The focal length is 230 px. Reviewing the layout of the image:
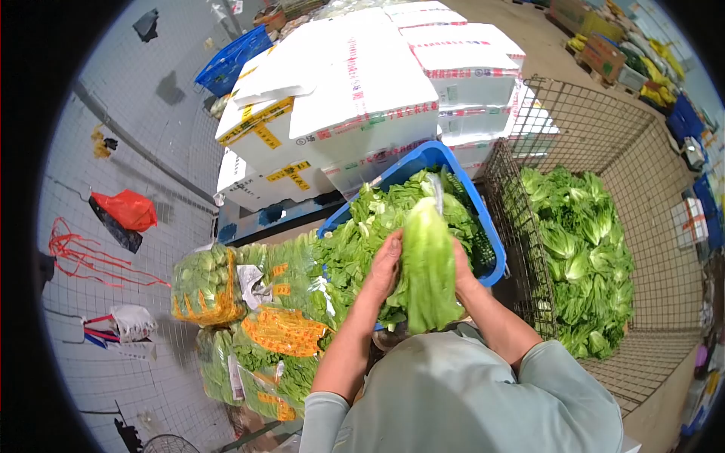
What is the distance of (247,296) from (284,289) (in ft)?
0.859

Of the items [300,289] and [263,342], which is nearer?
[263,342]

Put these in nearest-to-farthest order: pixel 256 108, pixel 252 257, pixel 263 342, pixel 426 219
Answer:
pixel 426 219 < pixel 256 108 < pixel 263 342 < pixel 252 257

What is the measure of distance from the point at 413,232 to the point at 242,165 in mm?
1339

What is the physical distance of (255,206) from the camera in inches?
58.04

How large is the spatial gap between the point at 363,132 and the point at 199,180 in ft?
7.103

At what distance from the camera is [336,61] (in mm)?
704

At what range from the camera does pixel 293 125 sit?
2.034 ft

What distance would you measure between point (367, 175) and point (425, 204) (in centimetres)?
59.4

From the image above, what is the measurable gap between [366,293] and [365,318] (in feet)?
0.149

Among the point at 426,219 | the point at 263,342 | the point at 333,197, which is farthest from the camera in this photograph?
the point at 333,197

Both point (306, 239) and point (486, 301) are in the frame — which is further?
point (306, 239)

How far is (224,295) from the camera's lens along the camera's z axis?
2.932 feet

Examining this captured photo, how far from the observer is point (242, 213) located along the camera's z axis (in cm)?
161.8

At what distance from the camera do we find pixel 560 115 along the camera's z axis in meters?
0.728

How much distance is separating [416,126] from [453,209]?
0.972ft

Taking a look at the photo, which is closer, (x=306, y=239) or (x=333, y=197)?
(x=306, y=239)

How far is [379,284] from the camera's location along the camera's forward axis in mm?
412

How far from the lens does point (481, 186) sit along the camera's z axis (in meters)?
1.370

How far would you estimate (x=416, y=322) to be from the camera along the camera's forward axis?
35.6 cm

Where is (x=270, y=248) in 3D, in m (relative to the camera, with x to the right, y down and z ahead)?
(-0.696, 0.033, 1.168)

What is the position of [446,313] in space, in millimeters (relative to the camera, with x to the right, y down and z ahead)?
(74, 100, 315)

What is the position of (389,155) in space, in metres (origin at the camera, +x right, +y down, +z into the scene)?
(-0.019, -0.323, 0.827)
